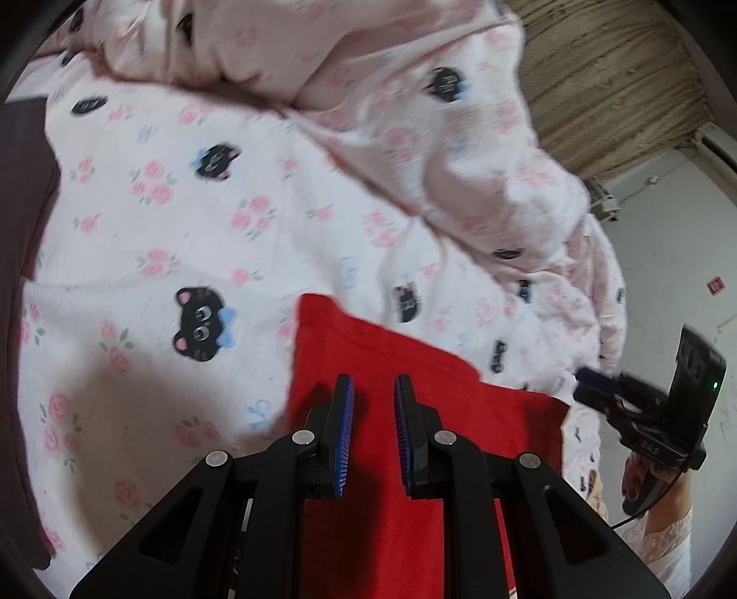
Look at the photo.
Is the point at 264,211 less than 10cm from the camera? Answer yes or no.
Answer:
no
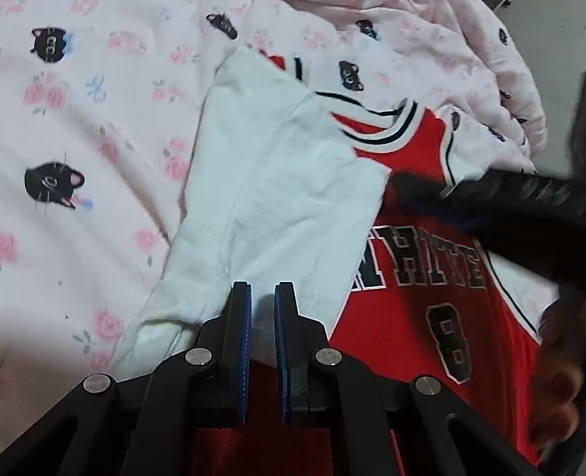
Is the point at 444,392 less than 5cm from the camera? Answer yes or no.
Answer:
no
